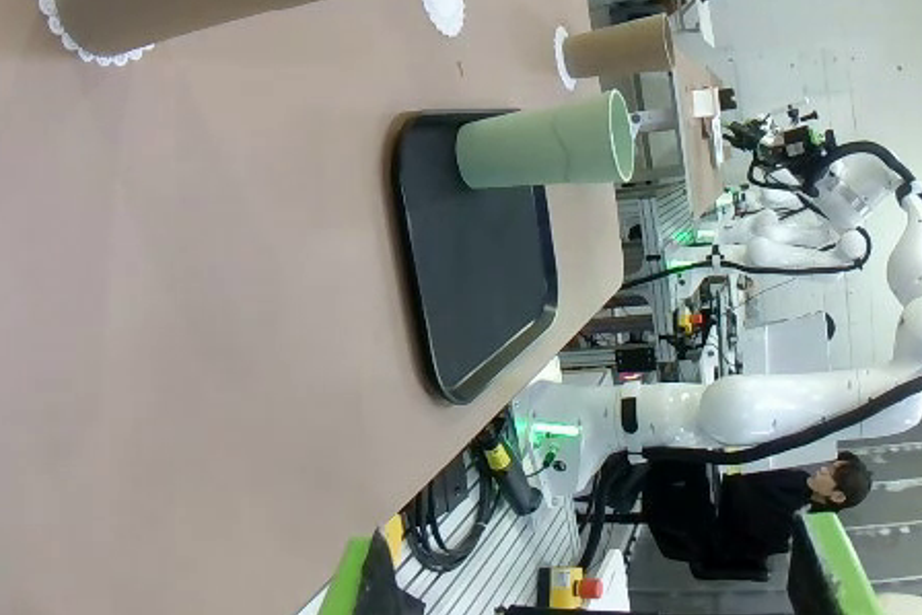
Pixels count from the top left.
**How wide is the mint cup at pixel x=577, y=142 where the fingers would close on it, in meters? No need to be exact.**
Around 0.07m, I'd say.

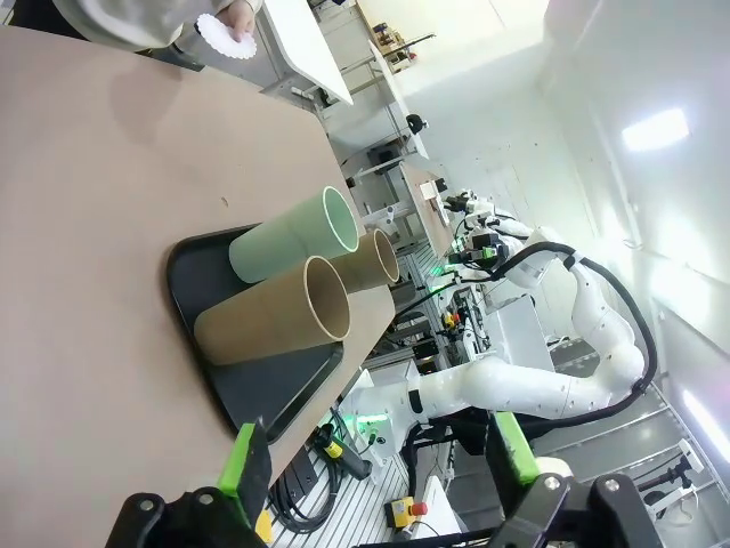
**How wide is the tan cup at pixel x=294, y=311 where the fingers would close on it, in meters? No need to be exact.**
Around 0.07m, I'd say.

